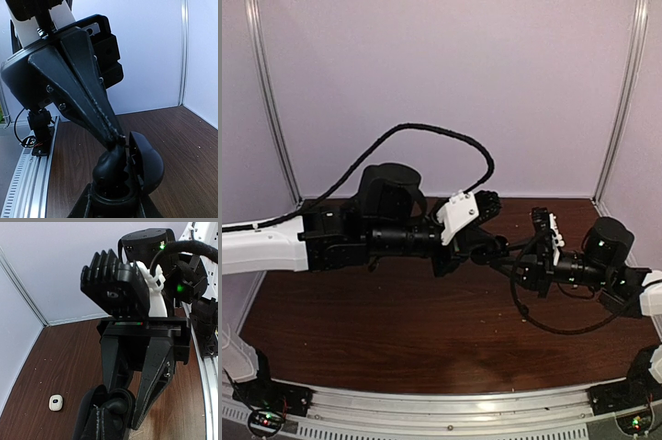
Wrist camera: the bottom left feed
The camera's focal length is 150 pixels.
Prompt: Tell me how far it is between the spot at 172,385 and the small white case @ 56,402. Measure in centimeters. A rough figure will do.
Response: Approximately 35 centimeters.

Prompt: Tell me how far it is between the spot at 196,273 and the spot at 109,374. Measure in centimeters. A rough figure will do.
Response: Approximately 19 centimeters.

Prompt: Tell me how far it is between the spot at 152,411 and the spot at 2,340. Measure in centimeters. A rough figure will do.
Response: Approximately 65 centimeters.

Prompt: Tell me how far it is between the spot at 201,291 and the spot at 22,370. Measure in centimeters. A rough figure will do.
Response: Approximately 71 centimeters.

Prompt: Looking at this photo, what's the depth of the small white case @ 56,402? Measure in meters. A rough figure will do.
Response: Approximately 0.41 meters.

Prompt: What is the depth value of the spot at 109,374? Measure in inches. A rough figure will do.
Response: Approximately 5 inches.

